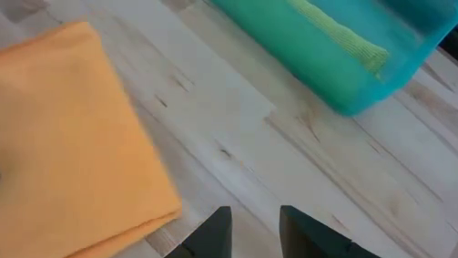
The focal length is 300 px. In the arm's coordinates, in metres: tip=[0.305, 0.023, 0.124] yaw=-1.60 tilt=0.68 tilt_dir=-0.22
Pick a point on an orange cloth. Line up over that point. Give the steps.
Orange cloth: pixel (83, 196)
Going straight down, the gripper lands at: (213, 240)
Gap right in the image ≈ -0.107 m
Gap up in the image ≈ 0.032 m
Image right, in the arm's axes = (cos(yaw), sin(yaw)) = (cos(-1.60), sin(-1.60)) = (-0.029, -1.000)
Image up, in the arm's axes = (-sin(yaw), cos(yaw)) = (1.000, -0.029)
Move = gap right * image right + gap up * image up = -0.107 * (-0.029, -1.000) + 0.032 * (1.000, -0.029) = (0.035, 0.106) m
Goal = tip + move = (0.305, 0.023) + (0.035, 0.106) = (0.340, 0.129) m
Distance to move = sqrt(0.035^2 + 0.106^2) = 0.112 m
Lined up before moving (within 0.02 m)? 0.112 >= 0.02, so no
